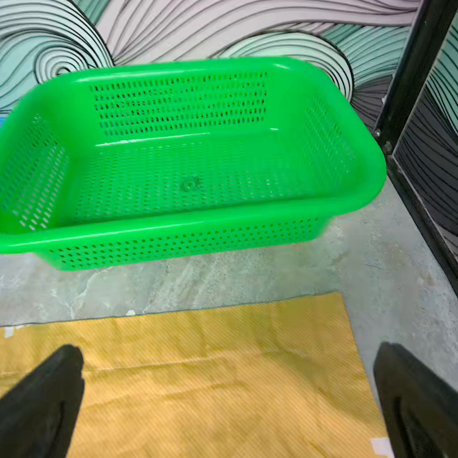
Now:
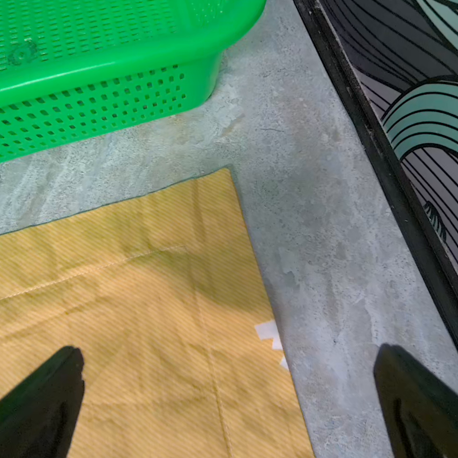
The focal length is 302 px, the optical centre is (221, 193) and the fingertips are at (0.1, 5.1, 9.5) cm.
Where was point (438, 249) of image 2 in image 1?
out of view
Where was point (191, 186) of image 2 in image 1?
[309, 301]
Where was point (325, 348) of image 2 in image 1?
out of view
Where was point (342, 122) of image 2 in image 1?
[435, 270]
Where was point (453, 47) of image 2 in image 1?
out of view
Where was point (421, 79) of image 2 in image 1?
out of view
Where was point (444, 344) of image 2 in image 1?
out of view
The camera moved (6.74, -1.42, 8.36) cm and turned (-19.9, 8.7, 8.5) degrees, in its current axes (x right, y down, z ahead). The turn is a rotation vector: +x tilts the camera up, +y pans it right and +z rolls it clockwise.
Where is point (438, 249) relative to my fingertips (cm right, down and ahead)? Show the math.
Match in image 1: out of view, so can't triangulate
Estimated depth ≈ 26.3 cm
Right of the camera ≈ 18.9 cm
Down from the camera ≈ 4.5 cm
From the fingertips = (right, down, depth) - fingertips = (18.9, 4.5, 26.3) - (0.1, 5.1, 9.5) = (18.8, -0.6, 16.8) cm
Between the fingers? no
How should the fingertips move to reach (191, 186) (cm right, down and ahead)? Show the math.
Match in image 1: (309, 301)
Lens distortion: small
Corrected for the turn = (309, 301) rotated by (19.9, -8.7, -8.5) degrees = (264, 181)
Disparity in x = 264 - 191 = 73 px
Pixels from centre = 264 - 221 = 43 px
Depth = (focal length * move right - pixels from centre * move ahead) / disparity = (302 * 6.74 - 43 * 8.36) / 73 = (2035.48 - 359.48) / 73 = 1676 / 73 = 23.0 cm
Right of the camera = (x - centre x) * depth / focal length = (191 - 221) * 23.0 / 302 = -2.3 cm
Down from the camera = (y - centre y) * depth / focal length = (186 - 193) * 23.0 / 302 = -0.5 cm
From the fingertips = (right, down, depth) - fingertips = (-2.3, -0.5, 23.0) - (0.1, 5.1, 9.5) = (-2.4, -5.6, 13.5) cm
Between the fingers? no
